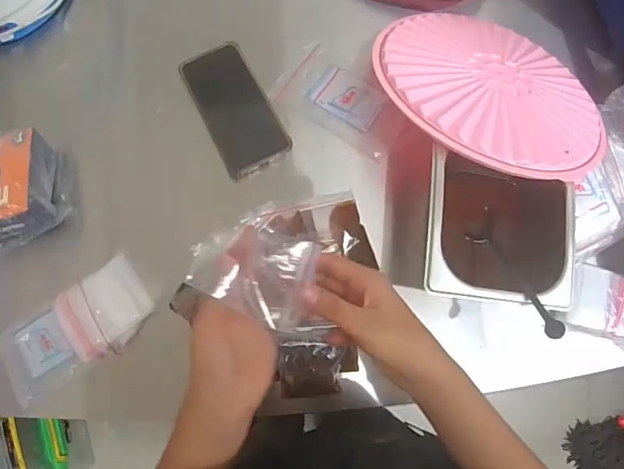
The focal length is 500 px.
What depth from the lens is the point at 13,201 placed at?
46.7 cm

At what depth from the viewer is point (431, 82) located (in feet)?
1.616

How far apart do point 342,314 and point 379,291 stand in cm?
3.8

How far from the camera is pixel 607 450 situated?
4.056 feet

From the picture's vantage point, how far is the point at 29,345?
0.500m

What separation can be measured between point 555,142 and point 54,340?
59.4cm

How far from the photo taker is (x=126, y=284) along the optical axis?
19.93 inches

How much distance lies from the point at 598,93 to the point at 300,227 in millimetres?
615

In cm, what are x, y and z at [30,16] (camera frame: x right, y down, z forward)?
(-39.5, -31.9, 57.2)

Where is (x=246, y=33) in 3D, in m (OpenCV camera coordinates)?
(-0.125, -0.393, 0.904)

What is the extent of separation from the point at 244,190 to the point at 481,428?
775mm

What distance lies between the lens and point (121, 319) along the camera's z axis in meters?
0.498

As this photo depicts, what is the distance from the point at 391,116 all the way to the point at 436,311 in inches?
11.23

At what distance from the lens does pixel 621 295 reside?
1.733ft

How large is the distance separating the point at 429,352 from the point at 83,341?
1.213 feet

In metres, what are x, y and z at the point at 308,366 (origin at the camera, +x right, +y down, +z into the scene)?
(-0.003, 0.137, 0.501)

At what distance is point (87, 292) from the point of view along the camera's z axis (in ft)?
1.646

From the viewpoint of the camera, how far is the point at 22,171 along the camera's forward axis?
47.9 centimetres
